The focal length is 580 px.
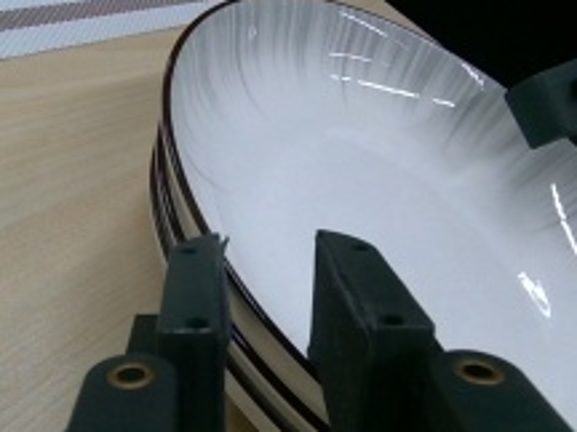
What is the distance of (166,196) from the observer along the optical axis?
0.136 m

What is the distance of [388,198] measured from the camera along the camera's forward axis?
0.749ft

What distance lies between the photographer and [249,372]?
0.108 m

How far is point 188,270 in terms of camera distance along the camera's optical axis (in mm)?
86

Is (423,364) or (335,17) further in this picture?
(335,17)

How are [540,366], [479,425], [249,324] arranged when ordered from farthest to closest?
[540,366] → [249,324] → [479,425]

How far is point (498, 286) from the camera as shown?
0.734 feet

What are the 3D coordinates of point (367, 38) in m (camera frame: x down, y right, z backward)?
(-0.068, 0.029, -0.230)

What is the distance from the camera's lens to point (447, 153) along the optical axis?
0.245 m

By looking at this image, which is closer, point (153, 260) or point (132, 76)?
point (153, 260)

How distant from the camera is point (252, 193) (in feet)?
0.622

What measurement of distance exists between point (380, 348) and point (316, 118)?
162 millimetres

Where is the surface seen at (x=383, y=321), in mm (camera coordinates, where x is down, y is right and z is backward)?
(14, 12, -75)

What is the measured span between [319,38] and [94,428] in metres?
0.186

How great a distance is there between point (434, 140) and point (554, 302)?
0.077 metres

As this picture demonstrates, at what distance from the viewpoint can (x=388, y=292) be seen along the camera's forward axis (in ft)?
0.267

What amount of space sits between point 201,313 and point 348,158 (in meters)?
0.162

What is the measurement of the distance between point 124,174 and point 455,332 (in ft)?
0.407

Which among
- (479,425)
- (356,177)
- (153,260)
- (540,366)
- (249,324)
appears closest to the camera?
(479,425)

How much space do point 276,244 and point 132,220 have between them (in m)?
0.046

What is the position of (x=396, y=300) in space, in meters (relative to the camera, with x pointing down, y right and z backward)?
(0.011, 0.014, -0.079)

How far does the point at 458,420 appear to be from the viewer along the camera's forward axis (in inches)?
2.42
